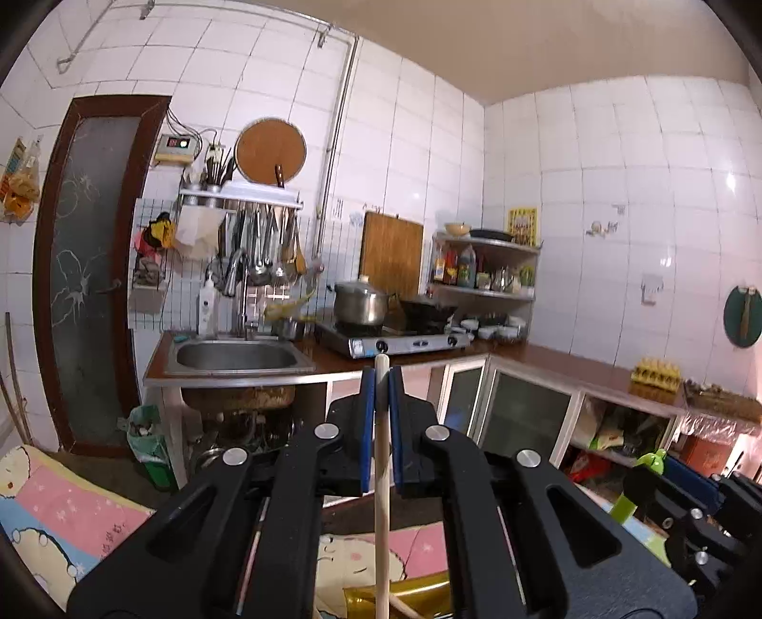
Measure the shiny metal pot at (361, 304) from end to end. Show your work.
Actual span ~ 24.8 cm
Edges: (333, 307), (389, 296)
Span in the image = sqrt((389 - 333)**2 + (307 - 296)**2) = 57 px
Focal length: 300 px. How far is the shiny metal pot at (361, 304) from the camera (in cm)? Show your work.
Distance from the camera = focal length * actual span / span in the image = 300 * 24.8 / 57 = 130.5 cm
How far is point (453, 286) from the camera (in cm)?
186.2
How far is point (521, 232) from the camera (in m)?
1.924
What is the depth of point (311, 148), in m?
1.376
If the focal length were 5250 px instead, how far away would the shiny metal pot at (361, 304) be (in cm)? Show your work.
Distance from the camera = focal length * actual span / span in the image = 5250 * 24.8 / 57 = 2284.2 cm
